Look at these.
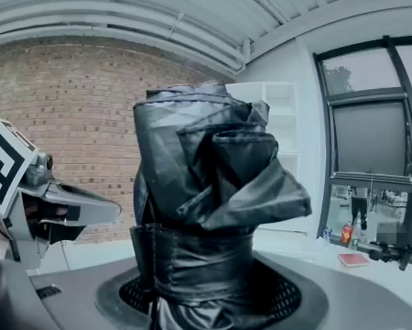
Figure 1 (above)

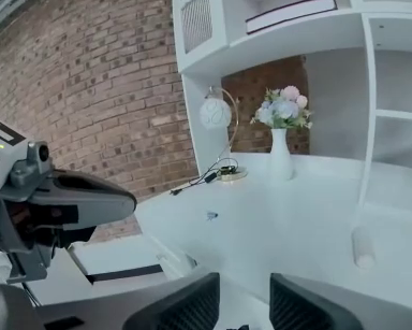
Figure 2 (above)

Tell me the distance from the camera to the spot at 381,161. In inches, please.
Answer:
17.7 inches, roughly.
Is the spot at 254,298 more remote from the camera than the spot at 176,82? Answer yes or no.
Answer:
no
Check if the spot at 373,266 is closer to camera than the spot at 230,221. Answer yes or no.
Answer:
yes
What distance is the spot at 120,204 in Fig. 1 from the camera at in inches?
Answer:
The spot at 120,204 in Fig. 1 sits about 47.0 inches away.
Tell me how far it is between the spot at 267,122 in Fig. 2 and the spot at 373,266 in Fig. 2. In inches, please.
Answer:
roughly 20.8 inches
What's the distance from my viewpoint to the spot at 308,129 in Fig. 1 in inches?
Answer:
About 41.8 inches.
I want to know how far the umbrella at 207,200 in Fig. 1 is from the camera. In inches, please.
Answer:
About 2.6 inches from the camera.
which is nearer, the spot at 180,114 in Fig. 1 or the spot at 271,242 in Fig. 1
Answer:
The spot at 180,114 in Fig. 1 is the nearer one.
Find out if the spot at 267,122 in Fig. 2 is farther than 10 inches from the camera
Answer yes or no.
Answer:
yes
